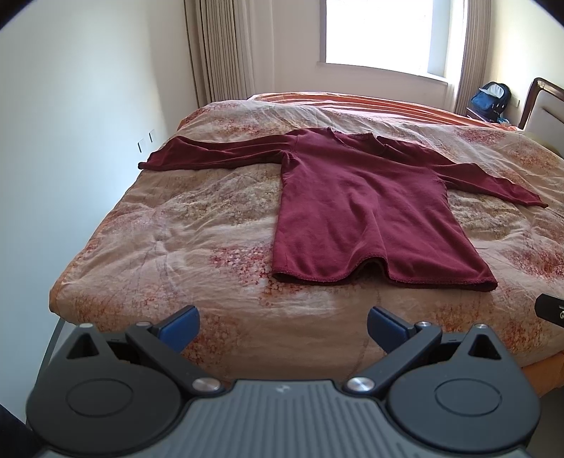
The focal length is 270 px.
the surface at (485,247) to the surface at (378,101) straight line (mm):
1406
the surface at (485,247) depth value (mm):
407
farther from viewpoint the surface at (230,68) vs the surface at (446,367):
surface at (230,68)
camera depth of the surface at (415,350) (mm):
72
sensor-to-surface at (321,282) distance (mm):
353
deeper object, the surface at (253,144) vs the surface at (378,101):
surface at (378,101)
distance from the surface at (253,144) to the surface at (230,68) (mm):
2297
